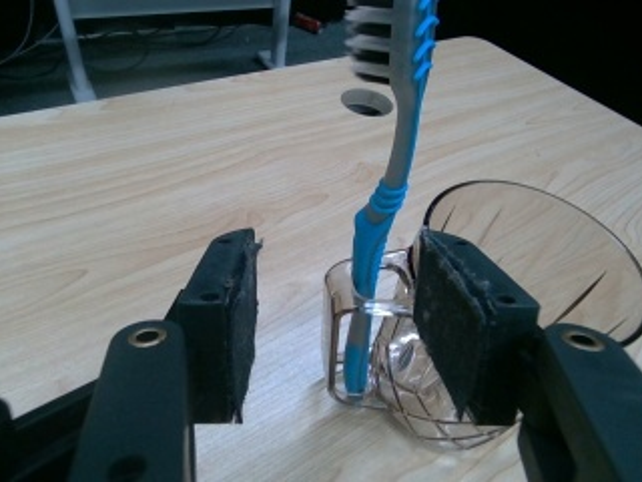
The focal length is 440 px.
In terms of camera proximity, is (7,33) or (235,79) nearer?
(235,79)

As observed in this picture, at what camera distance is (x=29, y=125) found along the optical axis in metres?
0.314

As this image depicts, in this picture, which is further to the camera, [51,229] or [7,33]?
[7,33]

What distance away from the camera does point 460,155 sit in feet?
1.226

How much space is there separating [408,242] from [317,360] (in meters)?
0.110

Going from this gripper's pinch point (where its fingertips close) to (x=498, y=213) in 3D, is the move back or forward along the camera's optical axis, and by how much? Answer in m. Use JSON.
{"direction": "forward", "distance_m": 0.072}

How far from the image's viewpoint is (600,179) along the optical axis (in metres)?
0.381

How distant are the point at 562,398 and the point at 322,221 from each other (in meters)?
0.238

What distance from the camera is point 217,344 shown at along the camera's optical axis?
0.075 m

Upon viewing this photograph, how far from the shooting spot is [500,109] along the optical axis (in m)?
0.443

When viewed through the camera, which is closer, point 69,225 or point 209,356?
point 209,356

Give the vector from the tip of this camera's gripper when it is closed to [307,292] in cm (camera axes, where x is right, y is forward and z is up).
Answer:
(-1.1, 13.9, -2.2)

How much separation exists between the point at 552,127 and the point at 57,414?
0.475 m

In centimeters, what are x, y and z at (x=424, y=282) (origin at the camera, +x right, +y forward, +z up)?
(2.4, 10.5, -1.0)

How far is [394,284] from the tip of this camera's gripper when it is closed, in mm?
55

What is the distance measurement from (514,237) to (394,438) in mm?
106

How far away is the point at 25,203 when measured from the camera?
26.2 cm

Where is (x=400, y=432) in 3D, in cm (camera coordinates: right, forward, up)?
(3.7, 20.7, -9.0)

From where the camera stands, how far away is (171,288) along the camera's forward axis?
0.785 feet

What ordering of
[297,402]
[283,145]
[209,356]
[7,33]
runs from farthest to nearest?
[7,33]
[283,145]
[297,402]
[209,356]

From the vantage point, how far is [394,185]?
11.9 centimetres

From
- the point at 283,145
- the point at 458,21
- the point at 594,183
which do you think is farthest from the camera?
the point at 458,21

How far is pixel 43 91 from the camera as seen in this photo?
1459mm

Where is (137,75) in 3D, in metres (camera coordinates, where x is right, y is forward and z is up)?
(-0.692, 1.598, 0.624)

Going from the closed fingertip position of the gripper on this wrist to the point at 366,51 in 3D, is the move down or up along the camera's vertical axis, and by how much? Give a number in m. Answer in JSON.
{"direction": "up", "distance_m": 0.049}

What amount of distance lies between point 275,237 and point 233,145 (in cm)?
10.0

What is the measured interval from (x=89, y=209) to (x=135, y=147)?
0.229 ft
